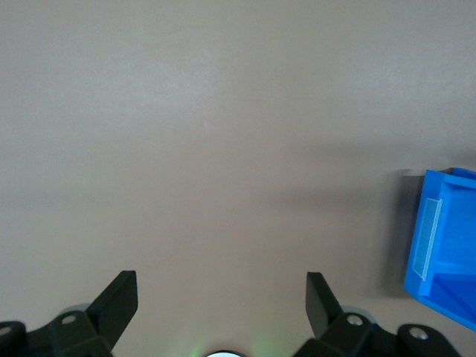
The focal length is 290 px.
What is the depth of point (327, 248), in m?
0.595
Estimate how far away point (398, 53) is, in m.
0.505
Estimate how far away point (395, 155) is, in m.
0.544
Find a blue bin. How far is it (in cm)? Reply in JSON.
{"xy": [440, 277], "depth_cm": 58.5}
